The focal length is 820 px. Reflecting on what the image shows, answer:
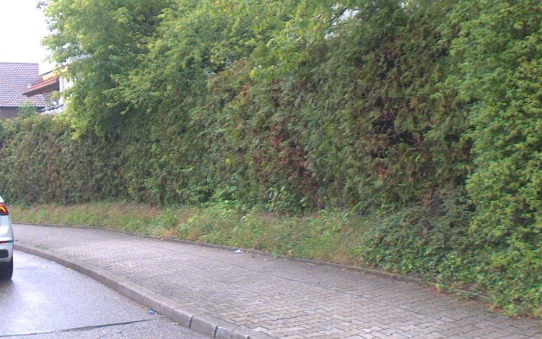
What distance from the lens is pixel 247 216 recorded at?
14.6m

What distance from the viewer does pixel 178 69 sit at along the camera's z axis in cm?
1692

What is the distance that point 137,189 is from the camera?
66.9 ft

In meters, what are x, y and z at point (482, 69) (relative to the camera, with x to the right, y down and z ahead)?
(1.99, -0.89, 7.89)

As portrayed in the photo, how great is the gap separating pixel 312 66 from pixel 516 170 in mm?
5061

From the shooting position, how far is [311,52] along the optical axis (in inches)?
437

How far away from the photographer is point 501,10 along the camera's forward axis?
7468 millimetres

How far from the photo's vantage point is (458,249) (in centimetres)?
842

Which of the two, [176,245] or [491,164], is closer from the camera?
[491,164]

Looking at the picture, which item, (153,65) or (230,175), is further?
(153,65)

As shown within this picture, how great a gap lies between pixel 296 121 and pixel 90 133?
10.8m

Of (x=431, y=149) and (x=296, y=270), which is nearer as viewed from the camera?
(x=431, y=149)

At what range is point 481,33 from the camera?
7558 mm

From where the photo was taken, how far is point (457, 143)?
925cm

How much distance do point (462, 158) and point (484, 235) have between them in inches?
44.5

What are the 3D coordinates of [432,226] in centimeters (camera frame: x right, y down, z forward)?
(175, 59, 908)

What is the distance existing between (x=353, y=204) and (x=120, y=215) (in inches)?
394

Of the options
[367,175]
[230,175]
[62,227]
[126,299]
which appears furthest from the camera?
[62,227]

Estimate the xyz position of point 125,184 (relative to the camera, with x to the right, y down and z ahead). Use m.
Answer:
(-3.70, 0.35, 20.76)

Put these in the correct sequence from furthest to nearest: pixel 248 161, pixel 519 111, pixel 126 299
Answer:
pixel 248 161 → pixel 126 299 → pixel 519 111

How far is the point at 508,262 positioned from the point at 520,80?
1.61m

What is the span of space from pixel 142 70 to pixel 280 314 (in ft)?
39.6

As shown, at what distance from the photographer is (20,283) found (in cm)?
1148
